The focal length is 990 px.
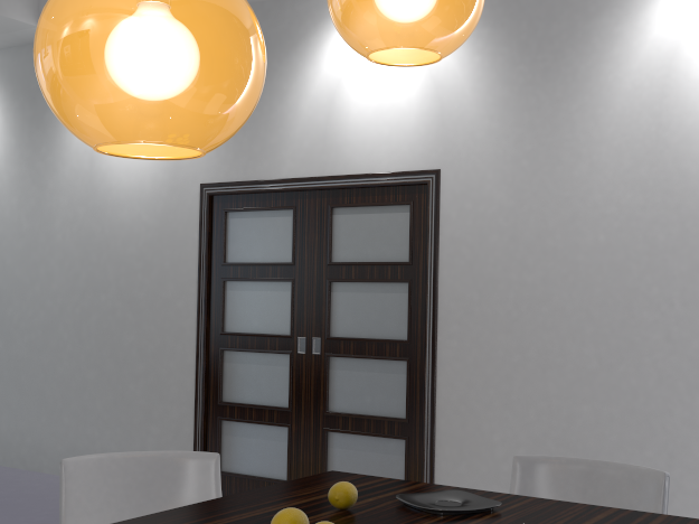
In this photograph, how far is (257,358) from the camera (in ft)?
20.6

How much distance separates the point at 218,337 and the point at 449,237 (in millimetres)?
1767

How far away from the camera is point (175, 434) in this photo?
6561 mm

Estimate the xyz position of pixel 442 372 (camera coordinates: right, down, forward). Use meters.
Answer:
(0.52, 0.62, 5.55)

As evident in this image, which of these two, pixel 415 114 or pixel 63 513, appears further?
pixel 415 114

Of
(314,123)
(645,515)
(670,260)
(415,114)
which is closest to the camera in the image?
(645,515)

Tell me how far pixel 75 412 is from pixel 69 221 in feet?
4.54

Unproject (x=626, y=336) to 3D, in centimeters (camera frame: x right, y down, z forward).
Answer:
(139, 37, 502)

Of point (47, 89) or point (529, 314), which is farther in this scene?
point (529, 314)

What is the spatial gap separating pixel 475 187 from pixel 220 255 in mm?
1847

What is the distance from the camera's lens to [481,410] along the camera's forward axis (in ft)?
17.8

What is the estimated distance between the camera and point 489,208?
5443mm

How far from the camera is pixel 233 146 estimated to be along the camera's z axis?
21.0ft

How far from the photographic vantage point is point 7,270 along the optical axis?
24.7ft

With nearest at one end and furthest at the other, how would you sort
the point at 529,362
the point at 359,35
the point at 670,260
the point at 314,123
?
the point at 359,35, the point at 670,260, the point at 529,362, the point at 314,123

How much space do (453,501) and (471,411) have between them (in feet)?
9.52

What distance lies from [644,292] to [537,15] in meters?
1.59

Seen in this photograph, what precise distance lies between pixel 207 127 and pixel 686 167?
3904 millimetres

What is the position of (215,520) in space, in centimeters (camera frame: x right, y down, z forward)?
(-31, 60, 231)

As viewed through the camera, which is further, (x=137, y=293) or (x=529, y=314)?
(x=137, y=293)

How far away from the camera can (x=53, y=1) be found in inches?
57.0

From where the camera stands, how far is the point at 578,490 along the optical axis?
3228 millimetres

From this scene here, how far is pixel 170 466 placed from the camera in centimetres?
318
